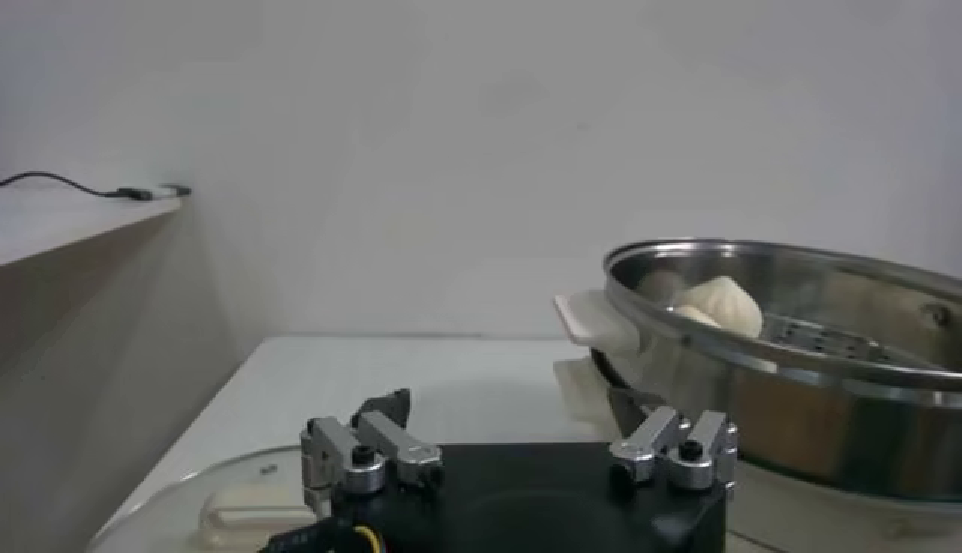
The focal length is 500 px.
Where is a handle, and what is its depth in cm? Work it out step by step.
Pixel: (598, 329)
Opposite edges: (562, 322), (630, 322)
Span in pixels = 630 - 562 = 68 px
True span ≈ 4.6 cm
Distance = focal length · true span / span in pixels = 500 · 4.6 / 68 = 33.8 cm
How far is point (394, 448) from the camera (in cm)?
16.3
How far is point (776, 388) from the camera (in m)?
0.262
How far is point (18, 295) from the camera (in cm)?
69.9
